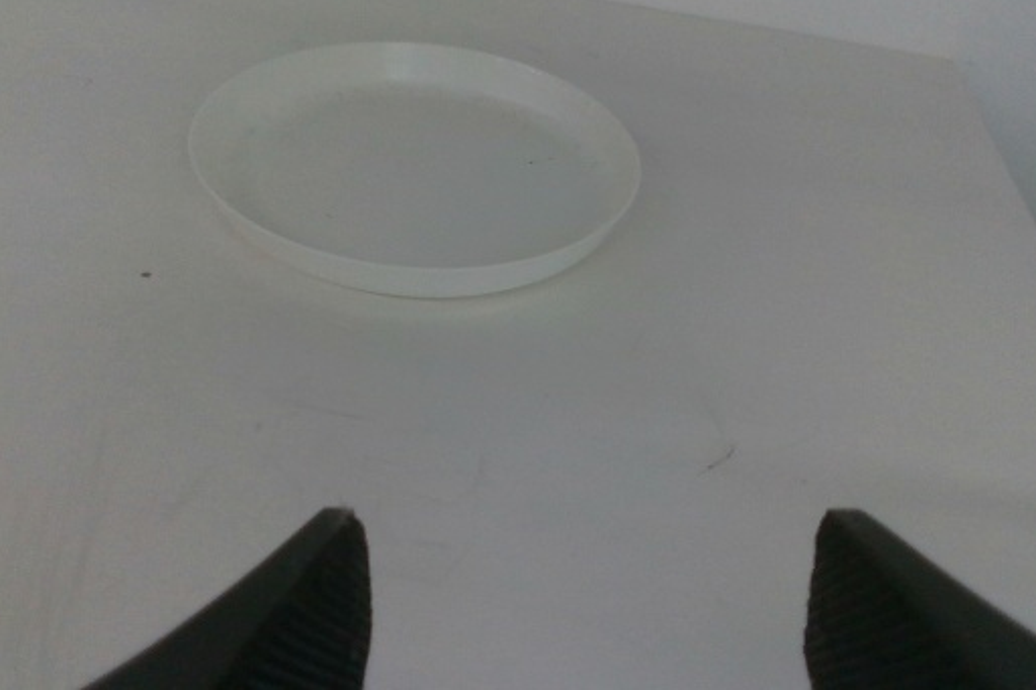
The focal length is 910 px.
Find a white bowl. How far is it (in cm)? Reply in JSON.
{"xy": [413, 160], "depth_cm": 40.8}
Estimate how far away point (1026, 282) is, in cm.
40.6
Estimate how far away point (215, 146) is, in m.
0.381
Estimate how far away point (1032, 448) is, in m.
0.328
